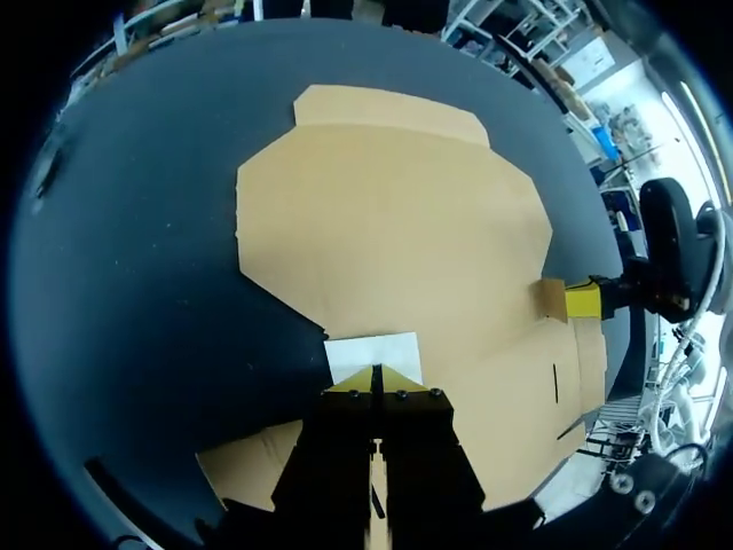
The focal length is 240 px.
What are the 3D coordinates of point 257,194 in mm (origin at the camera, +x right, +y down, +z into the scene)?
(-68, -50, 117)

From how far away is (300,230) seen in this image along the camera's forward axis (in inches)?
4.83

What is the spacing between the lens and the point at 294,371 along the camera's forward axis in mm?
111

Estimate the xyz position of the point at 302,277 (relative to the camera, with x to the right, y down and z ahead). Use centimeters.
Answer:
(-3.8, -0.3, 11.9)

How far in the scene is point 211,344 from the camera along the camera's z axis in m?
0.098

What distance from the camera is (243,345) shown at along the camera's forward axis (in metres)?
0.104

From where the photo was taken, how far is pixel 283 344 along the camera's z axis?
0.112m

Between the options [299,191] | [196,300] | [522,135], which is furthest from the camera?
[522,135]

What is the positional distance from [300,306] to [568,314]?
199mm

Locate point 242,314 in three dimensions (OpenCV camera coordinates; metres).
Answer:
(-0.068, 0.016, 0.107)

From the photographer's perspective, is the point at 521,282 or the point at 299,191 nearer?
the point at 299,191

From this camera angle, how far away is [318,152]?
13.6 cm

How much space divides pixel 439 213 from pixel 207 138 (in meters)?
0.174

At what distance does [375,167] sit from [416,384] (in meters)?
0.132

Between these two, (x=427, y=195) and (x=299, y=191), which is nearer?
(x=299, y=191)

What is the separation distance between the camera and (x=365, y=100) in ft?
0.503

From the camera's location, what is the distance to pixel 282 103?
13.5cm

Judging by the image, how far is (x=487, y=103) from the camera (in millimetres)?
236

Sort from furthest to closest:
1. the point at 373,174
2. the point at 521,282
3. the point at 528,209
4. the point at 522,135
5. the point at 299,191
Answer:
the point at 522,135
the point at 528,209
the point at 521,282
the point at 373,174
the point at 299,191

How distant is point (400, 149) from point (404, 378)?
154 millimetres

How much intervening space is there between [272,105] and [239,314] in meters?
0.152

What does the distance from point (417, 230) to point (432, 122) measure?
11.7cm

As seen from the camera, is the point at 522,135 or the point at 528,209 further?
the point at 522,135
